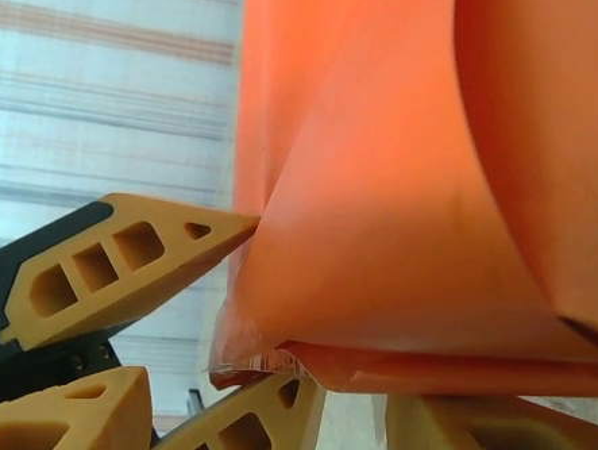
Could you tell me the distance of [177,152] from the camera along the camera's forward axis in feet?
2.350

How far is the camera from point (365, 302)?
71 millimetres

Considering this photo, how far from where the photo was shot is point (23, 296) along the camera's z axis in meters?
0.123

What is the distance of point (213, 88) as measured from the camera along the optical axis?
72.1cm

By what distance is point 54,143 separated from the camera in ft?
2.196

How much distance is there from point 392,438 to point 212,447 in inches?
1.80

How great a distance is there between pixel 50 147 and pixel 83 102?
0.240ft

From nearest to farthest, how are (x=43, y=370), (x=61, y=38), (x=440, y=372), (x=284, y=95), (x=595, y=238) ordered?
(x=595, y=238), (x=440, y=372), (x=284, y=95), (x=43, y=370), (x=61, y=38)

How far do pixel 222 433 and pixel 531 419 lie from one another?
71mm

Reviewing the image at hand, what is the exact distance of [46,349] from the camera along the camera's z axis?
13.0 centimetres

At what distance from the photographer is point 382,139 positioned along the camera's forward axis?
6.5 centimetres

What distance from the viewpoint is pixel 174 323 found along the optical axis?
0.737 metres

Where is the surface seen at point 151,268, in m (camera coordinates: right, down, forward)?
(-0.036, 0.010, 0.128)

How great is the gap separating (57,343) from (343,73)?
98 millimetres

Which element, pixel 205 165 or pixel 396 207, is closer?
pixel 396 207

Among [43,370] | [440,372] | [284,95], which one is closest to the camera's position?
[440,372]

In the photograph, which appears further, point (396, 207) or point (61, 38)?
point (61, 38)

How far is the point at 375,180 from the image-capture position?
0.215 ft

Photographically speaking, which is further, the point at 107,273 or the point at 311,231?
the point at 107,273

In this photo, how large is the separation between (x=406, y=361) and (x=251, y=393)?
0.183ft

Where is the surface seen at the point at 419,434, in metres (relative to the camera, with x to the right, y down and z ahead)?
(0.017, 0.030, 0.080)

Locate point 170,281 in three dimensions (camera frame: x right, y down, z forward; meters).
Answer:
(-0.033, 0.014, 0.135)

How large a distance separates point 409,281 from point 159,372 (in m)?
0.741
